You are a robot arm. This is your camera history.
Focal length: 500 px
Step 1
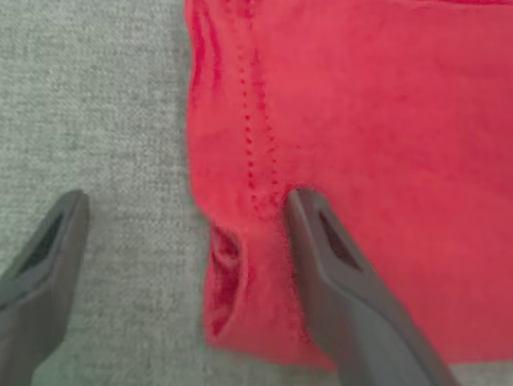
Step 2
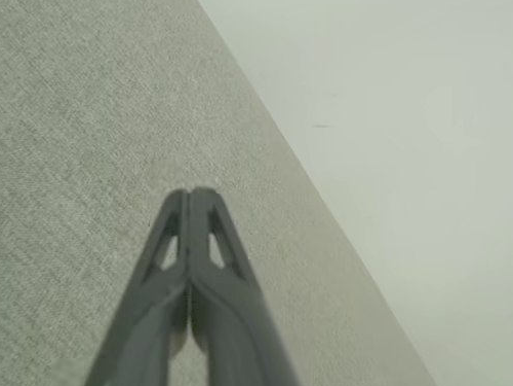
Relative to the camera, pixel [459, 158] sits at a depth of 69 centimetres.
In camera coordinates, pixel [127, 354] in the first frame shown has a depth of 9 centimetres.
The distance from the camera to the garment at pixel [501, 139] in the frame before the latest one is 12 centimetres.
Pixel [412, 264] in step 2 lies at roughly 79 centimetres from the camera.
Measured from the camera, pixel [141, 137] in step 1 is 11 centimetres away.
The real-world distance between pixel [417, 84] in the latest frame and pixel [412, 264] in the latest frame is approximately 29 centimetres.
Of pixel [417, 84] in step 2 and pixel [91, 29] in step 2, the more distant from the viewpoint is pixel [417, 84] in step 2.
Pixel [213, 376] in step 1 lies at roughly 10 centimetres from the camera.
